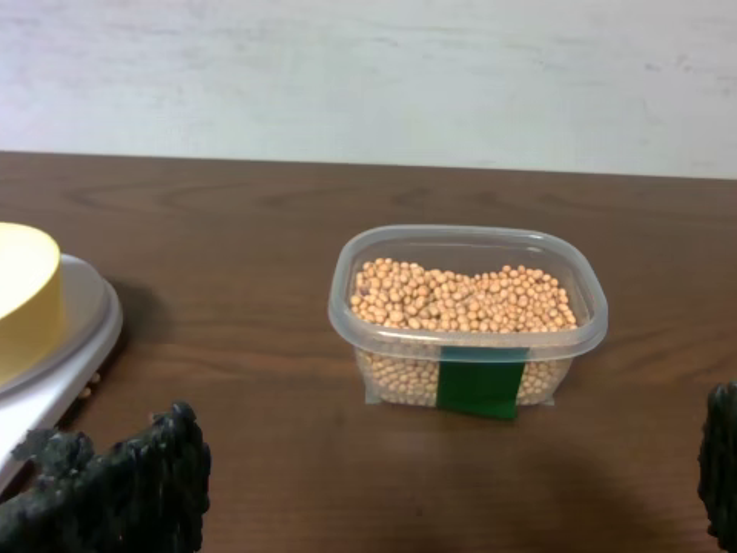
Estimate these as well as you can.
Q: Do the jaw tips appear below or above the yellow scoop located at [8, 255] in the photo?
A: In the photo, the jaw tips are below the yellow scoop located at [8, 255].
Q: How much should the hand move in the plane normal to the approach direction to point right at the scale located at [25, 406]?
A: It's 22.4 centimetres left and 10.3 centimetres down in the gripper's frame.
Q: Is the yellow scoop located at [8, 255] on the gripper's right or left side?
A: left
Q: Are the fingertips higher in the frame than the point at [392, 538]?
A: Yes.
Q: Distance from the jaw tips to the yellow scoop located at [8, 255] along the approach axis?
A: Approximately 19.2 centimetres.
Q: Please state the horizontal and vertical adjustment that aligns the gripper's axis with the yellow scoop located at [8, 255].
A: Go 25.4 centimetres left and 3.9 centimetres down.
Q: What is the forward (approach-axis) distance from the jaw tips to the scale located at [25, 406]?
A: Around 13.7 centimetres to go.
